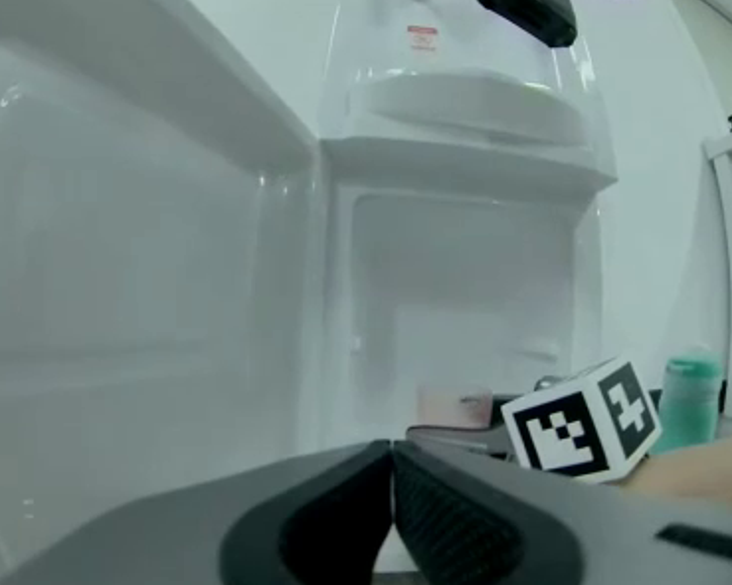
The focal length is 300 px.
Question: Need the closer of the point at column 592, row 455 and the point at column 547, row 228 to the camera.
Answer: point at column 592, row 455

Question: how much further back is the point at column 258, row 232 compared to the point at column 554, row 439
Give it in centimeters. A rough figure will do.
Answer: 5

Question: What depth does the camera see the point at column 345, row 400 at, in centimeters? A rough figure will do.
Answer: 28

